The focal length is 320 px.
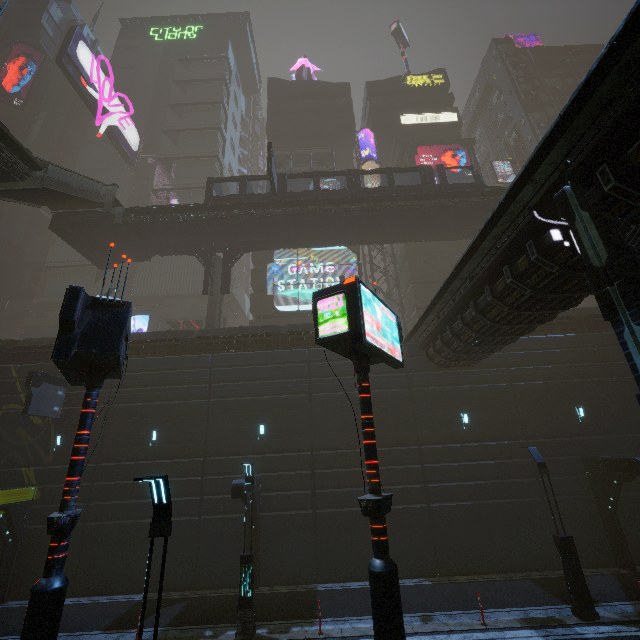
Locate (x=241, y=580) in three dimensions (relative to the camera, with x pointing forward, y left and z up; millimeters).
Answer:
(11859, 2909, -9654)

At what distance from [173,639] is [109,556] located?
290 inches

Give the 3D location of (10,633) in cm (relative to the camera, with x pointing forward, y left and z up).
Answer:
(1246, 1205, -1221)

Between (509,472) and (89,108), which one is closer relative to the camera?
(509,472)

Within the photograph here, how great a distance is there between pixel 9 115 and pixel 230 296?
4963 cm

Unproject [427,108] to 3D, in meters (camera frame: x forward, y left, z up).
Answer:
(43.88, -14.74, 29.00)

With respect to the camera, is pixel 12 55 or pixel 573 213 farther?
pixel 12 55

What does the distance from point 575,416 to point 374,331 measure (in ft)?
60.4

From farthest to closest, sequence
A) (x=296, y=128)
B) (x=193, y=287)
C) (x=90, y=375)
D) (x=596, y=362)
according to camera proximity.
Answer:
(x=296, y=128), (x=193, y=287), (x=596, y=362), (x=90, y=375)

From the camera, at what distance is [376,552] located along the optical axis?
604 centimetres

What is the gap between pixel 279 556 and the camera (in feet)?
52.9

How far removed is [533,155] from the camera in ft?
24.4

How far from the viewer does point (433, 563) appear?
1588 cm

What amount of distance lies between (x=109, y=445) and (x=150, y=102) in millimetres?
56798

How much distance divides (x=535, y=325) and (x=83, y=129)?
77.1m

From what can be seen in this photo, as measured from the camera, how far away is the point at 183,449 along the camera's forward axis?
18109 millimetres

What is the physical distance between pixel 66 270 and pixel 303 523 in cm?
4357

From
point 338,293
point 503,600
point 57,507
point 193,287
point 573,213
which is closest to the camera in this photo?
point 338,293

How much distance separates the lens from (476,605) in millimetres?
12641

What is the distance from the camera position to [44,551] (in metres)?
16.4

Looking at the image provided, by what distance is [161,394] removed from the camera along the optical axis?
19.1 meters

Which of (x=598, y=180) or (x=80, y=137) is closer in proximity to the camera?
(x=598, y=180)

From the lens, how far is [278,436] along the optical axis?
18.3 m
